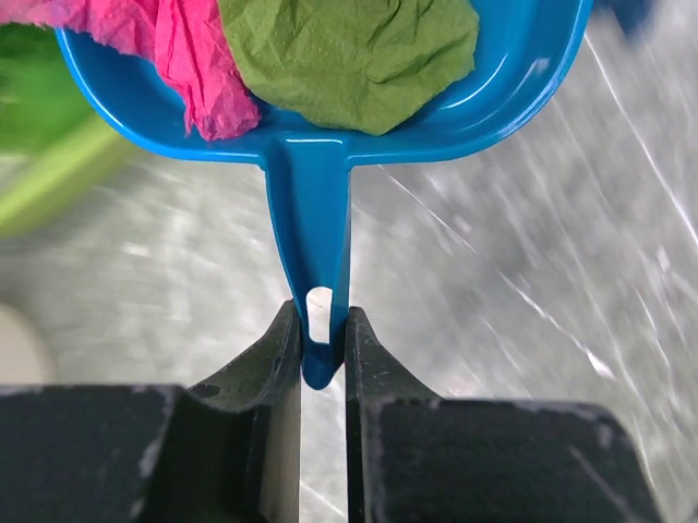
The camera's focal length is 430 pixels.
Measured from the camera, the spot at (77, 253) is 353 mm away.
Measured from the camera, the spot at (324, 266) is 125 mm away.
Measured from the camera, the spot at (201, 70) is 104 mm away.
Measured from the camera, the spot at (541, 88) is 93 mm away.
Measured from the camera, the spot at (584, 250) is 307 mm away.
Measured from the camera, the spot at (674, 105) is 303 mm away.
